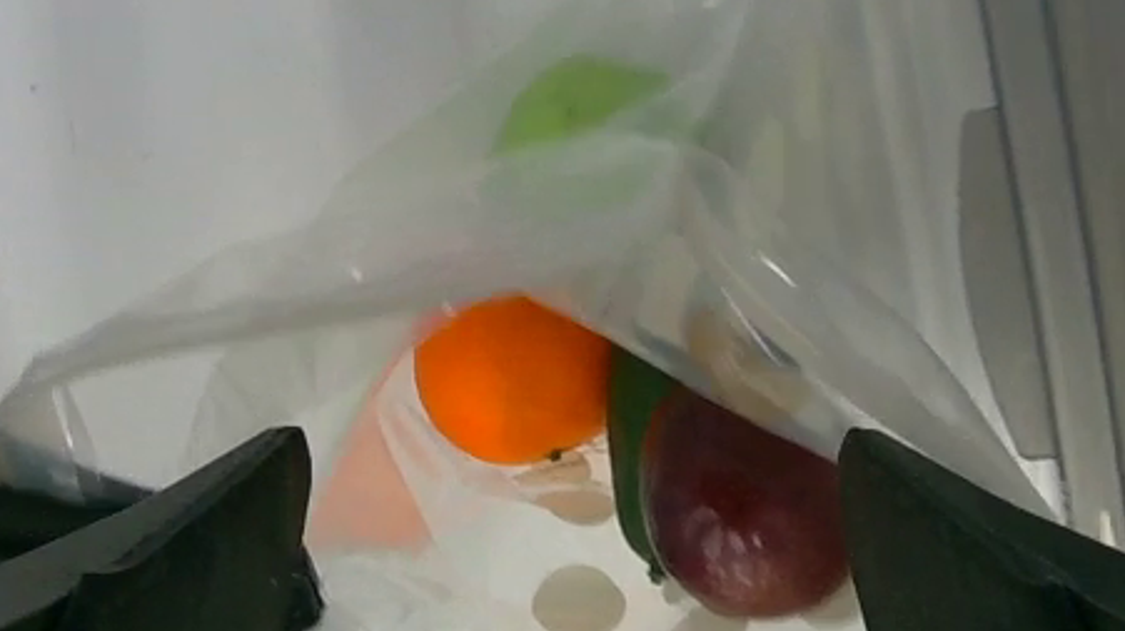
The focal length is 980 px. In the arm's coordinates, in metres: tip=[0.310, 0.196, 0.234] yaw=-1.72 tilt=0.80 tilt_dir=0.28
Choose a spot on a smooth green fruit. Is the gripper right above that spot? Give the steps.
Smooth green fruit: at (584, 91)
Where the gripper would land: (814, 294)
Gap right in the picture ≈ -0.087 m
Gap up in the picture ≈ 0.072 m
Picture right, in the arm's axes = (cos(yaw), sin(yaw)) = (cos(-1.72), sin(-1.72)) = (-0.149, -0.989)
Picture up, in the arm's axes = (-sin(yaw), cos(yaw)) = (0.989, -0.149)
Move = gap right × picture right + gap up × picture up = -0.087 × (-0.149, -0.989) + 0.072 × (0.989, -0.149) = (0.084, 0.075) m
Goal = tip + move = (0.310, 0.196) + (0.084, 0.075) = (0.394, 0.271) m
Length of the move = √(0.084² + 0.075²) = 0.113 m
Lined up (within 0.02 m)? 0.113 ≥ 0.02, so no
